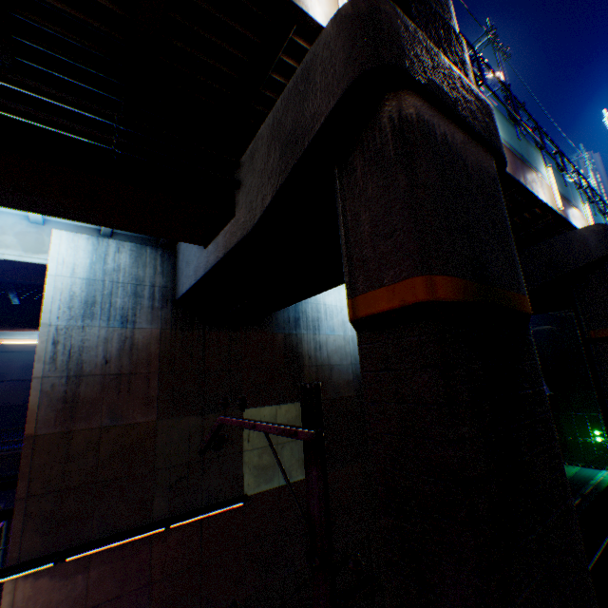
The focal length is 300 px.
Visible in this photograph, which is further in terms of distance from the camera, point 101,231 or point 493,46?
point 493,46

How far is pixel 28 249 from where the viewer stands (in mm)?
9016

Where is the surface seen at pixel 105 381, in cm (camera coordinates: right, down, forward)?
(-609, 238, 935)

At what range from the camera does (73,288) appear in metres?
9.41

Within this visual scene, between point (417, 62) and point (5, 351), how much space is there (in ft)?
143

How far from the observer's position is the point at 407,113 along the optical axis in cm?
425

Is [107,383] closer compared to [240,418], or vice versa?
[240,418]

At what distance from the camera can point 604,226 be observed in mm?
12273

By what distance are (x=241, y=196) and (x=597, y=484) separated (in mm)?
35303

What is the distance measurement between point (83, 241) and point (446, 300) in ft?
36.1

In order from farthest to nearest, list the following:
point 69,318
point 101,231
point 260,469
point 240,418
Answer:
point 260,469 → point 101,231 → point 69,318 → point 240,418

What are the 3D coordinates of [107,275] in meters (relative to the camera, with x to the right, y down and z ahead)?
(-6.47, -0.92, 10.03)

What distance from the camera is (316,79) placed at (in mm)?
4797

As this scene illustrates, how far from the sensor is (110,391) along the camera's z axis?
30.7 feet

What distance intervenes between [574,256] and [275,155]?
542 inches

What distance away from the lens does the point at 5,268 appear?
9.27 m

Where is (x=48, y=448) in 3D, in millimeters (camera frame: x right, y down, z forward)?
(-6935, 3939, 8266)

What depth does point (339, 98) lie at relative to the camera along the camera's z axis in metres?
4.29

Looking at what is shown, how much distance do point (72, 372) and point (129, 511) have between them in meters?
4.42

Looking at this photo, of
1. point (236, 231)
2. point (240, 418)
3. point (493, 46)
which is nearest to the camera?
point (240, 418)

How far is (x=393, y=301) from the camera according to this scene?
3904 mm

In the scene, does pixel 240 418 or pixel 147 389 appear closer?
pixel 240 418

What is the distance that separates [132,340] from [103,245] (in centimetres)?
333
